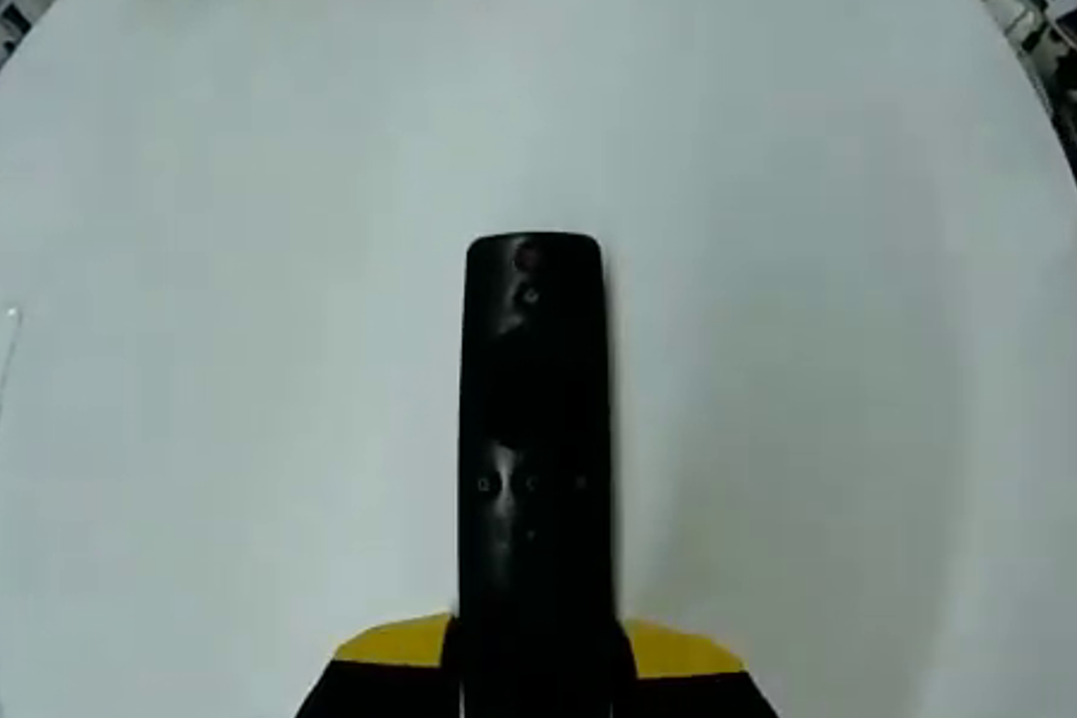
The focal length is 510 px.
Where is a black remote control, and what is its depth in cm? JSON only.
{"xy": [537, 628], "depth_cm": 10.3}
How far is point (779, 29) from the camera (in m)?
0.17
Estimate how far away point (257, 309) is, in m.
0.15
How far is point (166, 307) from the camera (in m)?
0.15
